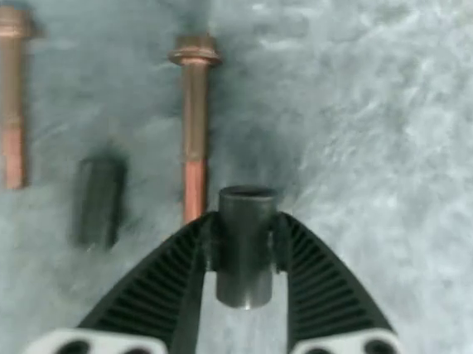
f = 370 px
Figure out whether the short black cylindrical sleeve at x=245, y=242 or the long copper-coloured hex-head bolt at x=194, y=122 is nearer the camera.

The short black cylindrical sleeve

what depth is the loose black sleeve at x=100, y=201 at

0.15 metres

